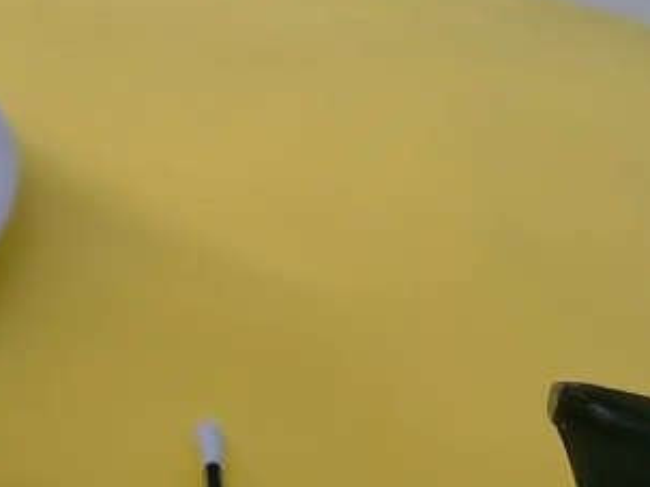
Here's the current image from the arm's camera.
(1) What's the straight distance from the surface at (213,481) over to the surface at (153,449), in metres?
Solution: approximately 0.011 metres
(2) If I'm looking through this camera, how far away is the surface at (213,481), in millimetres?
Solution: approximately 118 millimetres
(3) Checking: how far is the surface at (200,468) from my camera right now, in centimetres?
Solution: approximately 12.1 centimetres
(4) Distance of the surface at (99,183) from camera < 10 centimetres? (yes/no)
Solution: no
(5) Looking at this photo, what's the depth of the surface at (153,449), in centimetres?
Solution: approximately 12.2 centimetres
